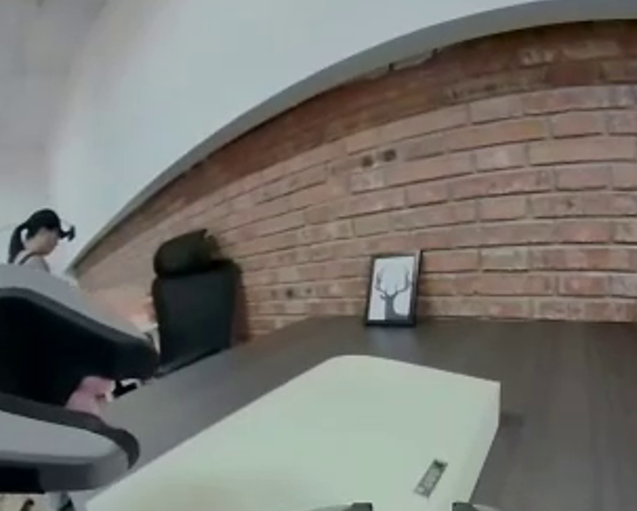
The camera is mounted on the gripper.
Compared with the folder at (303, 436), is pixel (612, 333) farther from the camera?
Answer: Yes
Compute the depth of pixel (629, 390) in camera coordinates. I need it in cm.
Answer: Approximately 25.3 centimetres.
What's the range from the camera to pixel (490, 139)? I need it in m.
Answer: 0.669 metres or so.
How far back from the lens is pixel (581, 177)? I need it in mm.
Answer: Looks like 540 millimetres.
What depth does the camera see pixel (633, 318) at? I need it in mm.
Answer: Roughly 458 millimetres.
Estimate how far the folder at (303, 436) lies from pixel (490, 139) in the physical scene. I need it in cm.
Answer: Roughly 72.1 centimetres.
